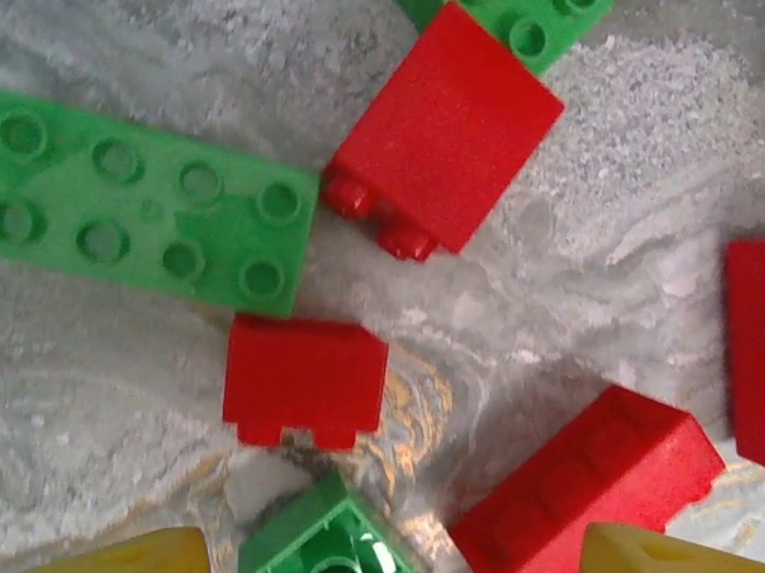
If the tilted red brick at x=580, y=503 got shoved toward the small red brick at x=304, y=379, would it move to the right from the camera's view?
1) no 2) yes
-> 1)
Suppose a coordinate system puts the tilted red brick at x=580, y=503 at a higher x than the small red brick at x=304, y=379. Toward which image side, left or right, does x increase?
1) right 2) left
-> 1)
